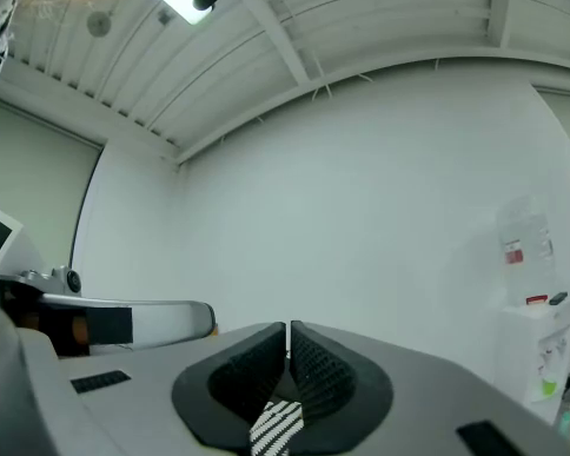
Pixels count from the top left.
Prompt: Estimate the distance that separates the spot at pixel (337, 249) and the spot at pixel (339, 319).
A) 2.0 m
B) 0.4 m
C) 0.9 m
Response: B

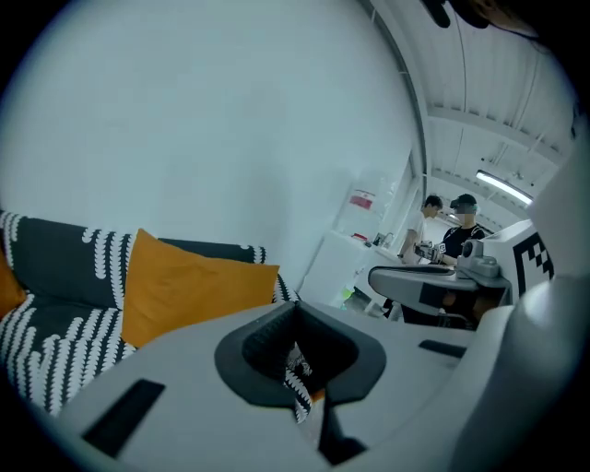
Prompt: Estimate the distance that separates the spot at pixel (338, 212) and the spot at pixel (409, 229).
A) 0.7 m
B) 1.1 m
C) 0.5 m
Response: B

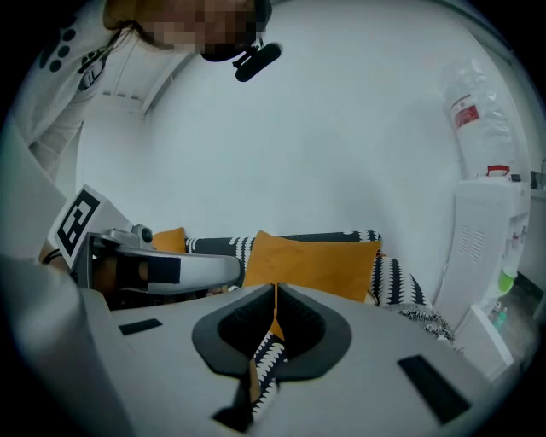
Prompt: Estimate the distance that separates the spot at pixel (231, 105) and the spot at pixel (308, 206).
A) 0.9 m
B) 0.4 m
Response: A

